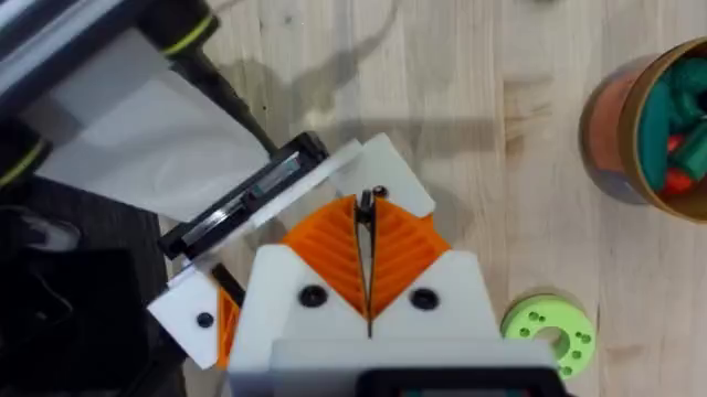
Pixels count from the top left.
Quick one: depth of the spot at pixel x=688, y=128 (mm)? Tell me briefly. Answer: 317 mm.
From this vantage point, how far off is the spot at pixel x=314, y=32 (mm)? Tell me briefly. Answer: Approximately 390 mm.
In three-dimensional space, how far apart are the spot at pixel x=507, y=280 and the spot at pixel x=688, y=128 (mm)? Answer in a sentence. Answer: They're about 203 mm apart.
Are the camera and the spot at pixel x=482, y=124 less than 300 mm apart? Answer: No
